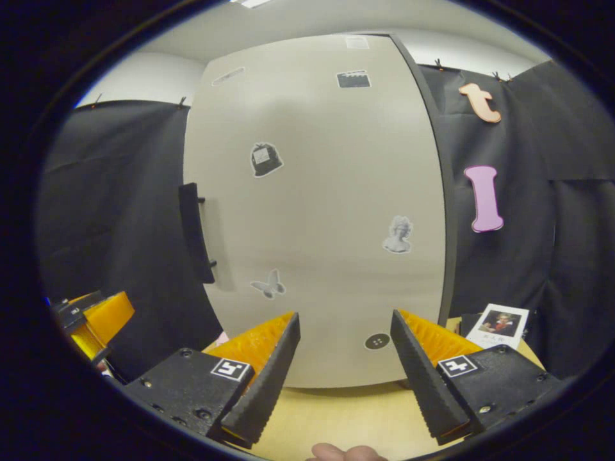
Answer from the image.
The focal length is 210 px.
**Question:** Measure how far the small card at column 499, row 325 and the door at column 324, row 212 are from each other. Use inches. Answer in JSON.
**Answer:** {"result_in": 24.8}

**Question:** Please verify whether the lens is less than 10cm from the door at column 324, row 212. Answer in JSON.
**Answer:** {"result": false}

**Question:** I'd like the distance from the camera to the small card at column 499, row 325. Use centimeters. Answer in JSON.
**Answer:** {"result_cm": 33.7}

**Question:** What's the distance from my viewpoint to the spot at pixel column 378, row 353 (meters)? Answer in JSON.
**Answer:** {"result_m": 0.292}

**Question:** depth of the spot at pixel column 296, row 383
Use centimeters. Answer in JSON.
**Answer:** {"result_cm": 33.9}

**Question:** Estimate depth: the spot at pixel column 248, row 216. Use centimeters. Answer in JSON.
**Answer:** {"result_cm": 28.2}

